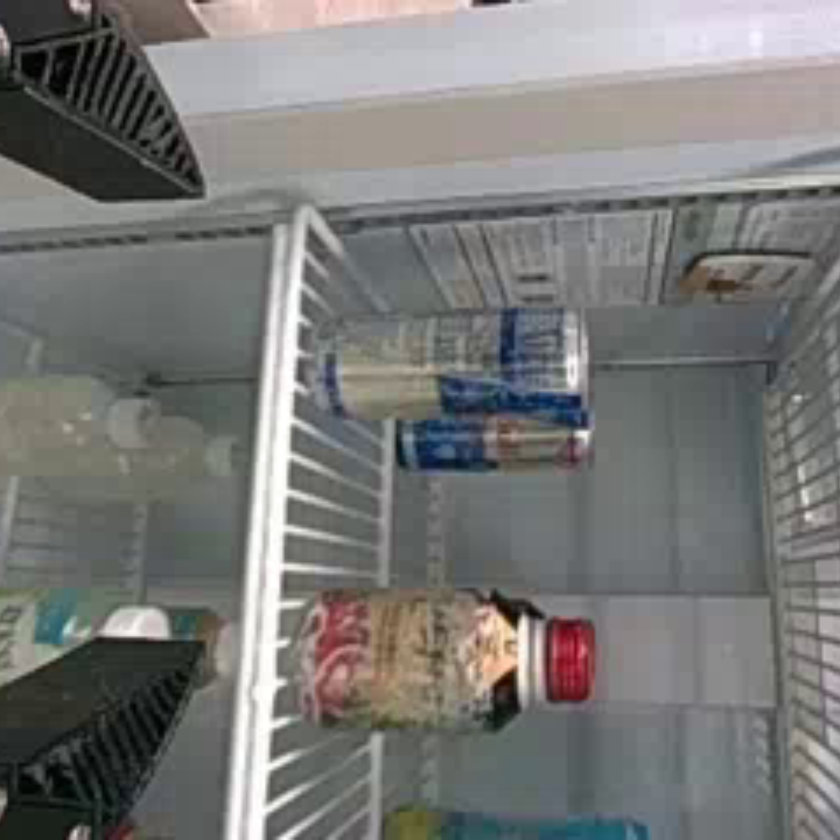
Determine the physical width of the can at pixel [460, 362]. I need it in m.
0.048m.
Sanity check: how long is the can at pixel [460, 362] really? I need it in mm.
130mm.
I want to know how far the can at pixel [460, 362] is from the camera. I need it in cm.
35.3cm.
